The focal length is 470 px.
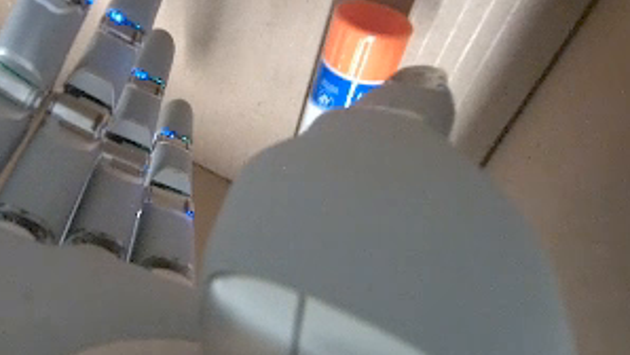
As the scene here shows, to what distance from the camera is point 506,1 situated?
0.580 feet

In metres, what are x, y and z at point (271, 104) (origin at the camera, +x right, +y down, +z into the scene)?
(-0.021, -0.032, 0.222)

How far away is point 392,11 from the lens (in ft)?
0.593

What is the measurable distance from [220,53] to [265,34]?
24 mm

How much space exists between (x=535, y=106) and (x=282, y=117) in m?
0.095

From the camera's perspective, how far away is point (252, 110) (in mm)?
227

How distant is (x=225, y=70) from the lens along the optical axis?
0.217 metres

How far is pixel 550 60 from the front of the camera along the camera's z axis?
0.186 m

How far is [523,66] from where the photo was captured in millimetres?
189

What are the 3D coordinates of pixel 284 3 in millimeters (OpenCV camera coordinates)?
(-13, -66, 192)

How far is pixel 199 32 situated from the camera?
0.208 meters

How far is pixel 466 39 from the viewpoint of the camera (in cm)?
18.7

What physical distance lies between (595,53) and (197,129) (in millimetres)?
161

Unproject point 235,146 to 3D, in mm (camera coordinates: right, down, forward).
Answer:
(-42, -15, 244)

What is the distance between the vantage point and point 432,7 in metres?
0.182
